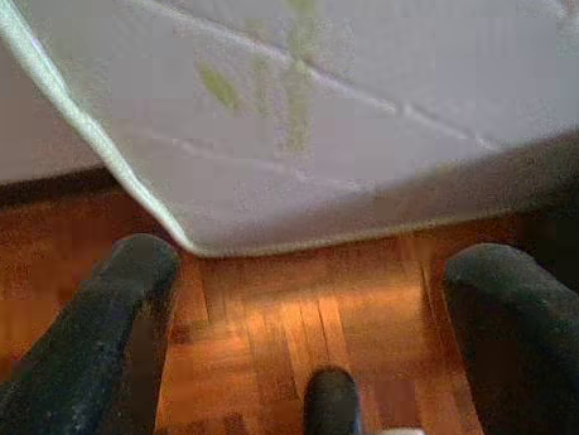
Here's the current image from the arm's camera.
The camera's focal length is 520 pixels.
camera-to-parquet floor at (274, 328) distance = 0.690 metres
nearer to lens (the spot at (473, 352) / the spot at (395, 278)) = the spot at (473, 352)
deeper of the spot at (485, 114) and the spot at (531, 17) = the spot at (485, 114)
